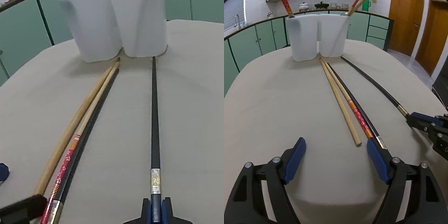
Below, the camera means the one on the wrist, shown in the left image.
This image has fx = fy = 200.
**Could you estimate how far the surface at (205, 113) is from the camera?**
Roughly 6.7 inches

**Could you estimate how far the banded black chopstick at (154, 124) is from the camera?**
Roughly 6.8 inches

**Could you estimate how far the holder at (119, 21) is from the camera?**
Roughly 10.9 inches

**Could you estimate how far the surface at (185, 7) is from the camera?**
Roughly 78.0 inches

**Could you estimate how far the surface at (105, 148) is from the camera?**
Roughly 6.8 inches

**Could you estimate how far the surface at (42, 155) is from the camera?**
Roughly 7.5 inches

